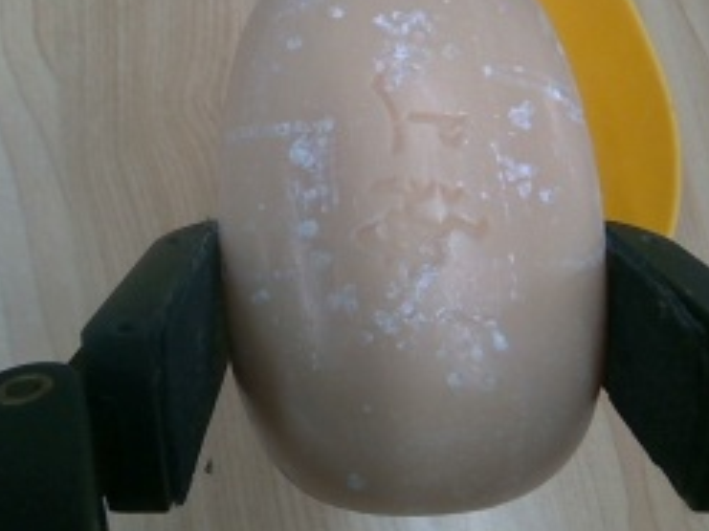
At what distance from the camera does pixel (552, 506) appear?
0.180 m
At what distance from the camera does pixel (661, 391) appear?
0.078 m
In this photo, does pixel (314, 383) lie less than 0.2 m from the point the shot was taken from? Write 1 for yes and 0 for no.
1
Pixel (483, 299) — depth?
0.075 m
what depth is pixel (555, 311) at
0.078 m
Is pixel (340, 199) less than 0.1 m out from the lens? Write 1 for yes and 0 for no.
1
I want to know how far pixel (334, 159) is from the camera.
0.076 m
